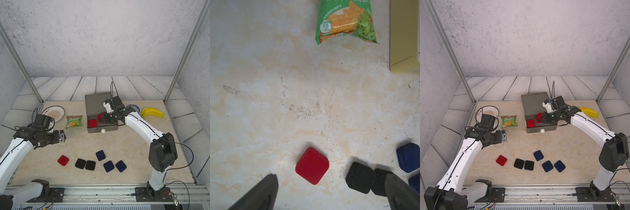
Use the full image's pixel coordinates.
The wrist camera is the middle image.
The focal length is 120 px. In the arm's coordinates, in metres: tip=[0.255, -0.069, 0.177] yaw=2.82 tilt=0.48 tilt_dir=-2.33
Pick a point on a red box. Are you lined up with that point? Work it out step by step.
Red box: pixel (311, 166)
Going straight down, the gripper lands at: (311, 132)
Offset right in the image ≈ -0.002 m
Offset up in the image ≈ -0.061 m
Image right, in the arm's axes = (cos(yaw), sin(yaw)) = (cos(2.82), sin(2.82)) = (-0.949, 0.316)
Image up, in the arm's axes = (-sin(yaw), cos(yaw)) = (-0.316, -0.949)
Move = offset right × image right + offset up × image up = -0.002 × (-0.949, 0.316) + (-0.061) × (-0.316, -0.949) = (0.021, 0.057) m
Target = tip + move = (0.255, -0.069) + (0.021, 0.057) = (0.276, -0.012) m
Length of the move = √(0.021² + 0.057²) = 0.061 m
Lined up (within 0.02 m)? 0.061 ≥ 0.02, so no
